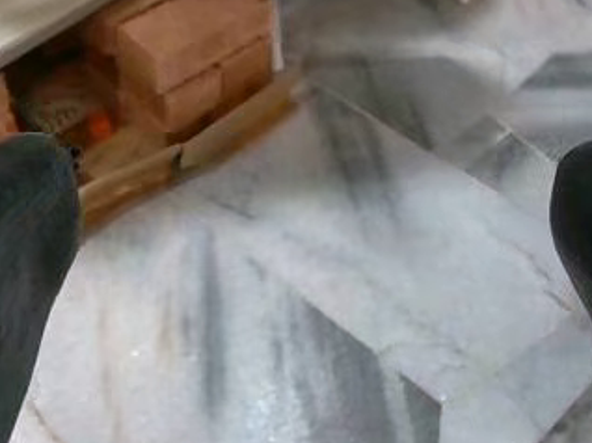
Operator: i need the depth for the spot at pixel (356, 380)
[centimeters]
Robot: About 86.4 cm.
Operator: Along the viewing direction, how far away is the spot at pixel (518, 97) (centimeters)?
Robot: About 114.1 cm.
Operator: distance from camera to the spot at pixel (287, 40) (centimeters)?
Robot: About 118.0 cm.
